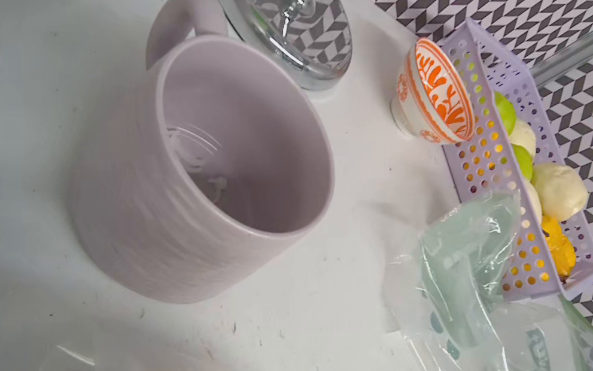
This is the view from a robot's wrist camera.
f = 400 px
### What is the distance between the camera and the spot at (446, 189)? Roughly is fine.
48 centimeters

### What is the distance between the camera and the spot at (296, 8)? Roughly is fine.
36 centimeters

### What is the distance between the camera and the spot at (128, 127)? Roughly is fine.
16 centimeters

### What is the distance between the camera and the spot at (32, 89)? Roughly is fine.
21 centimeters

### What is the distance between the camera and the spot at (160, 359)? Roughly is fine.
20 centimeters

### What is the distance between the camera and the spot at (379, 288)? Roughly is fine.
33 centimeters

